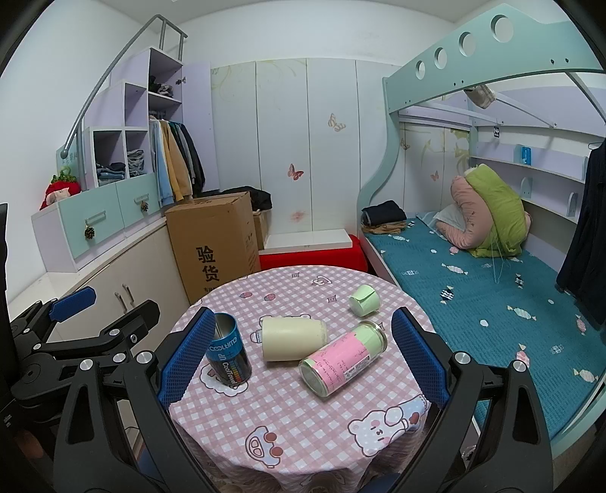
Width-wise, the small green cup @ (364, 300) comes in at 7 cm.
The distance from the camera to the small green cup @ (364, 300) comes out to 45 cm.
